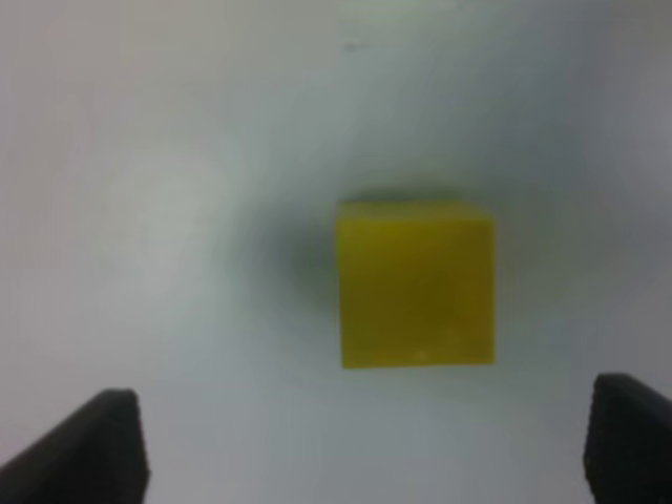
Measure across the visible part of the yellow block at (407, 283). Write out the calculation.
True size ≈ 3.7 cm
Edge pixels: (341, 285), (493, 282)
Size in pixels = √((493 - 341)² + (285 - 282)²) = 152 px
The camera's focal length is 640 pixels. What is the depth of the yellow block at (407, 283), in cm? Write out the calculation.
Depth = focal length × true size / size in pixels = 640 × 3.7 / 152 = 15.6 cm
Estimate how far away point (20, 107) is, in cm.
18.4
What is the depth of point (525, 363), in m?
0.197
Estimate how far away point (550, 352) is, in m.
0.197
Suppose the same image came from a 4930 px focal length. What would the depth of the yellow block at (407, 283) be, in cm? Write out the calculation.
Depth = focal length × true size / size in pixels = 4930 × 3.7 / 152 = 120.0 cm
